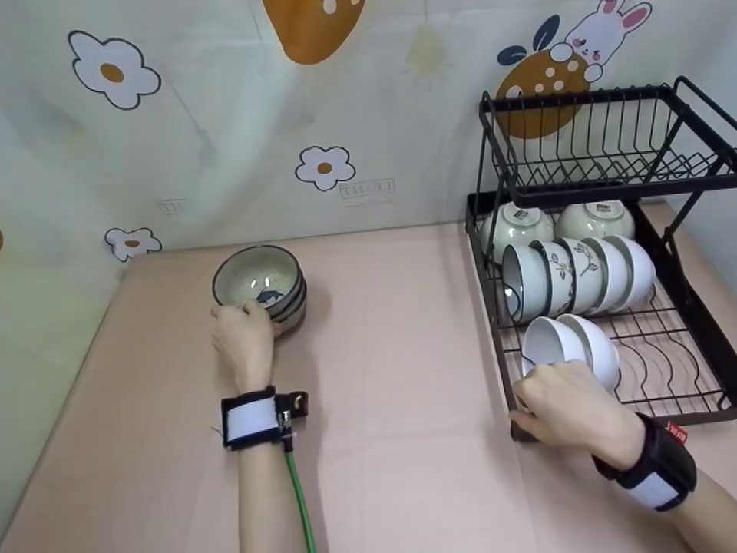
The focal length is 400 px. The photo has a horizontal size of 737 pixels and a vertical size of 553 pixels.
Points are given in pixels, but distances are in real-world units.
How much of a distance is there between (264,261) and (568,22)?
1.658 feet

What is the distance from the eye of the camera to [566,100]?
49.2 centimetres

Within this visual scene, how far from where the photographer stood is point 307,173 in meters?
0.625

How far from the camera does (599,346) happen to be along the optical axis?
1.420 ft

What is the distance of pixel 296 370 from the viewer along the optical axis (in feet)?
1.955

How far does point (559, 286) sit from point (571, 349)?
99 millimetres

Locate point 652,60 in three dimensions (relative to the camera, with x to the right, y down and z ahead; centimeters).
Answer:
(38.1, -29.1, 49.1)

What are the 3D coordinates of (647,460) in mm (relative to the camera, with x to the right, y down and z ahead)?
(229, 152, 303)

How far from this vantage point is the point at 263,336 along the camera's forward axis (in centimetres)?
48.3

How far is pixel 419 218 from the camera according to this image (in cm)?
72.4

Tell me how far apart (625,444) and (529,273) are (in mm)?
236

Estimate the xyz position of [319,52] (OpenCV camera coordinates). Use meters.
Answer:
(-0.052, -0.243, 0.446)

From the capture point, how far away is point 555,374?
0.366 m

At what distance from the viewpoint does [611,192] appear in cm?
39.5

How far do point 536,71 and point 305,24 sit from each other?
0.293 m

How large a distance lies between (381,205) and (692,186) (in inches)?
17.59

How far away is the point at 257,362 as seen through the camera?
46.4 centimetres

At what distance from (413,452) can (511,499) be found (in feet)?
0.410
